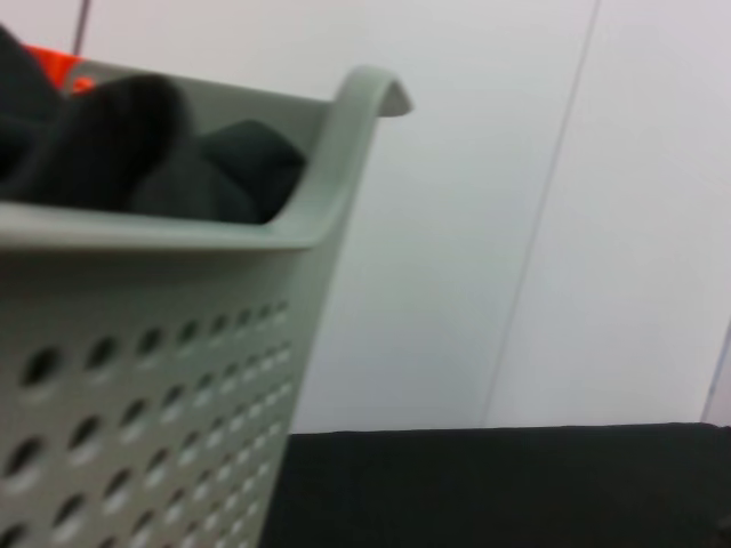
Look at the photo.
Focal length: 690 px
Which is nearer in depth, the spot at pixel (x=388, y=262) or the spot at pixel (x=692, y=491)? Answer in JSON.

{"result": "spot at pixel (x=388, y=262)"}

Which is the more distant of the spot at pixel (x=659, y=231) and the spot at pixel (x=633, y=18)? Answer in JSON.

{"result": "spot at pixel (x=659, y=231)"}

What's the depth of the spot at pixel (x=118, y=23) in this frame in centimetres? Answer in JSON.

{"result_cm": 39.5}

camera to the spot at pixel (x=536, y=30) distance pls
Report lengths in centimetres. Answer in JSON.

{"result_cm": 55.1}

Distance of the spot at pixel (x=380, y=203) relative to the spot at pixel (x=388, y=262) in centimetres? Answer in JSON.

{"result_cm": 5.1}

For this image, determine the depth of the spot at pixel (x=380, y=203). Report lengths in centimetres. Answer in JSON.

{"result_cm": 53.7}

